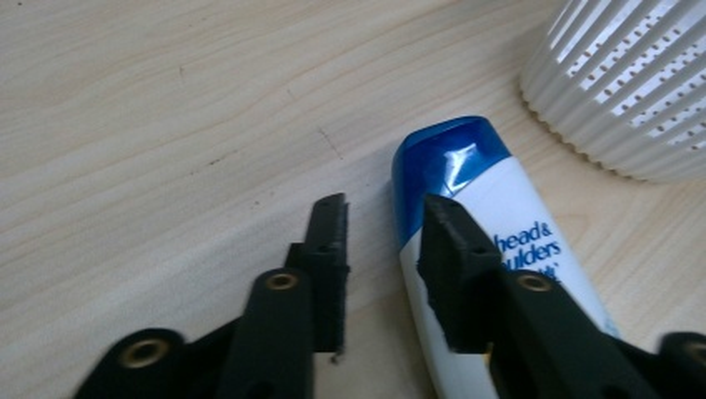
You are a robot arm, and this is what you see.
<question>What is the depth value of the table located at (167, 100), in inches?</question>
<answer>6.4 in</answer>
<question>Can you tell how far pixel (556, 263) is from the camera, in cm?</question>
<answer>10.2 cm</answer>
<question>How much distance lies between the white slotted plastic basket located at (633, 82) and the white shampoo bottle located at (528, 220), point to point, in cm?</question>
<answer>7.4 cm</answer>
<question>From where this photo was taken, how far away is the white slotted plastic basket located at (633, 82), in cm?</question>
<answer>13.2 cm</answer>
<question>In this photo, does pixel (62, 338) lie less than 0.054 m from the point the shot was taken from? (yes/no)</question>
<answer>No</answer>
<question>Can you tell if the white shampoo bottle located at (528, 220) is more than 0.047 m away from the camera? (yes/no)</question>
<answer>Yes</answer>
